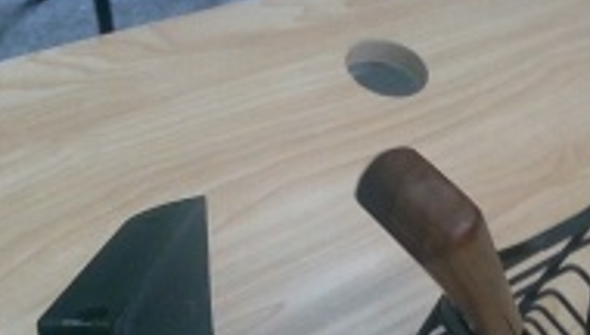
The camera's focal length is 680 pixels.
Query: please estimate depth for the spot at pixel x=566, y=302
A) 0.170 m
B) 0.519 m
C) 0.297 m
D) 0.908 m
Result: C
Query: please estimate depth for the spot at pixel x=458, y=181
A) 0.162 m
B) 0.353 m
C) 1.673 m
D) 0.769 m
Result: B
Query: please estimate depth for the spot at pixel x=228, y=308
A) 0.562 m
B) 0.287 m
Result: B
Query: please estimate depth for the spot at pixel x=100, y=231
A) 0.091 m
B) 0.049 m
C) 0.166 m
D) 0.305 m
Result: D
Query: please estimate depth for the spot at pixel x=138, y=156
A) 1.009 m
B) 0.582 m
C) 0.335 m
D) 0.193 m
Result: C
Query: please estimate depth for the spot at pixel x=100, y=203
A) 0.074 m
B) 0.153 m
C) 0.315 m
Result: C
